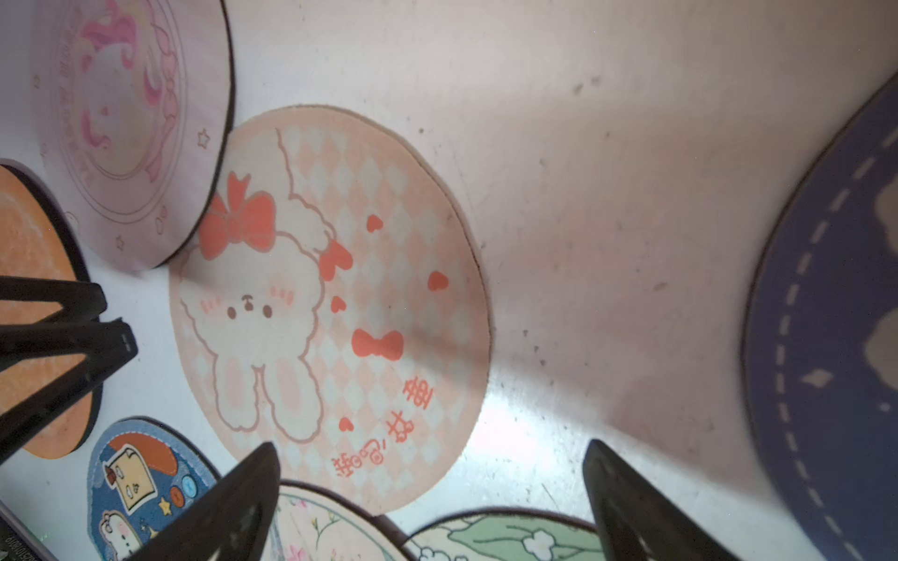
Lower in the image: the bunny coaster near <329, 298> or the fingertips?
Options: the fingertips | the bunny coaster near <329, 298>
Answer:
the fingertips
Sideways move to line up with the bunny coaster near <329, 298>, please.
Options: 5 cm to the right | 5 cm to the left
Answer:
5 cm to the left
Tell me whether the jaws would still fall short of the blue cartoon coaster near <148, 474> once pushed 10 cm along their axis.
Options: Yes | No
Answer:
No
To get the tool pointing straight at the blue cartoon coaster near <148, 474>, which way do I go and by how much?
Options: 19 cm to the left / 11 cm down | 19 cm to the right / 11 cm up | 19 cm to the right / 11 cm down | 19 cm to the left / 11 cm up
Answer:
19 cm to the left / 11 cm down
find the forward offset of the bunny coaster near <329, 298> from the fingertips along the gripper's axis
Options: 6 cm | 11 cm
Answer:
6 cm
